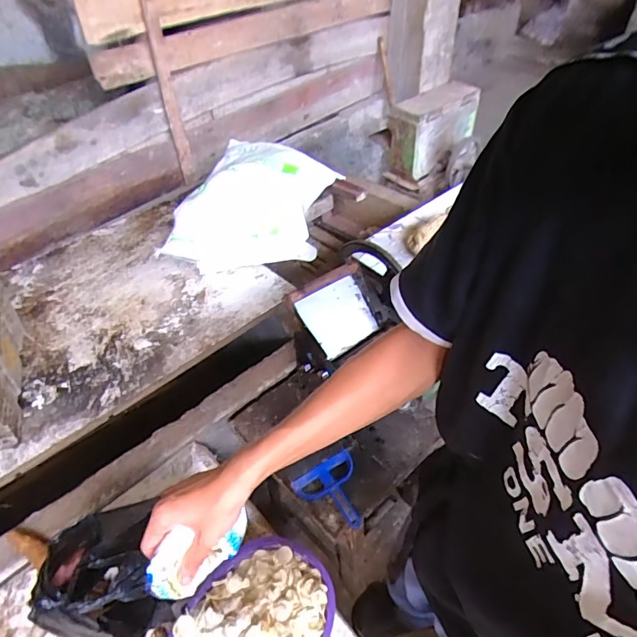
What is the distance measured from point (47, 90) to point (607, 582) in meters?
2.401

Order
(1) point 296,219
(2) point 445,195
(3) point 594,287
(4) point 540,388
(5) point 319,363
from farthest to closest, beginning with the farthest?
(1) point 296,219 > (2) point 445,195 > (5) point 319,363 > (4) point 540,388 > (3) point 594,287

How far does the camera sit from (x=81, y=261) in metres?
1.515

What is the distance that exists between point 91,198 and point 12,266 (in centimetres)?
35.1

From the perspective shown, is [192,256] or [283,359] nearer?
[283,359]

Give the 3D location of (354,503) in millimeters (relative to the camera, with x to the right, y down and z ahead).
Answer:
(71, 367, 885)

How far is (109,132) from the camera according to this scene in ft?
5.063

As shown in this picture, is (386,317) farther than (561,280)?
Yes

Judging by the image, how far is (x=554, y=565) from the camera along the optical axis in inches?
12.18

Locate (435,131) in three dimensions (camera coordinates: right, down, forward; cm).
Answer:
(39.8, -63.3, 152.3)

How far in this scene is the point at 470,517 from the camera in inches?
16.54

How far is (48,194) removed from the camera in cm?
150.7

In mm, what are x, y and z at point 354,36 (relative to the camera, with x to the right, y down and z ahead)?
(161, -1256, 2004)

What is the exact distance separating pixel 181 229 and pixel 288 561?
980mm

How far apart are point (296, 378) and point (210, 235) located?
561 mm

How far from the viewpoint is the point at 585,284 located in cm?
25.1

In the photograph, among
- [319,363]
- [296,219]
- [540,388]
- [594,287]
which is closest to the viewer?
[594,287]

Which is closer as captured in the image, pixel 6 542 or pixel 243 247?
pixel 6 542

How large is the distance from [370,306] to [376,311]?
0.016 meters

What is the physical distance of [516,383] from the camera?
0.337m

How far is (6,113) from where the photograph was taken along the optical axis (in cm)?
190.0

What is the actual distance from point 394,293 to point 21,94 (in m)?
2.140

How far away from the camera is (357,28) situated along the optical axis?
1991 mm
